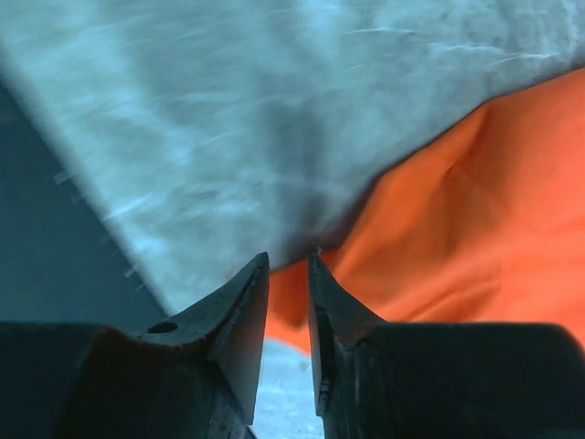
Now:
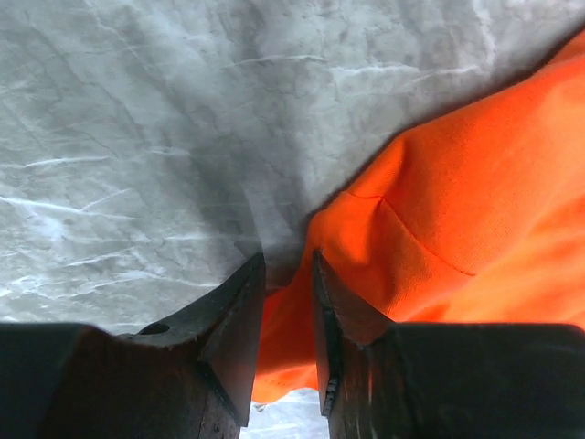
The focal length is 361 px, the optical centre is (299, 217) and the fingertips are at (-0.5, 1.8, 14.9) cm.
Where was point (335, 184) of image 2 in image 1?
[413, 146]
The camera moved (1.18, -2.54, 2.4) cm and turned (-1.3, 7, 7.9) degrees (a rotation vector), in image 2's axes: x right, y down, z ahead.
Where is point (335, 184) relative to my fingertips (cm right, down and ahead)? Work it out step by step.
Match in image 1: (413, 146)
Lens distortion: small
Without the rotation = (413, 146) rotated by (1.3, -7, -7.9) degrees = (356, 128)
Parallax in y = 128 − 184 = -56 px
Pixels from centre = 128 − 217 = -89 px
Depth = (focal length × move down − pixels from centre × move ahead) / parallax = (361 × (-2.54) − (-89) × 2.4) / (-56) = (-916.94 − (-213.6)) / (-56) = -703.34 / (-56) = 12.6 cm
Right of the camera = (x − centre x) × depth / focal length = (335 − 299) × 12.6 / 361 = 1.3 cm
Down from the camera = (y − centre y) × depth / focal length = (184 − 217) × 12.6 / 361 = -1.2 cm
From the fingertips = (right, down, depth) − fingertips = (1.3, -1.2, 12.6) − (-0.5, 1.8, 14.9) = (1.8, -3.0, -2.3) cm
Between the fingers? no
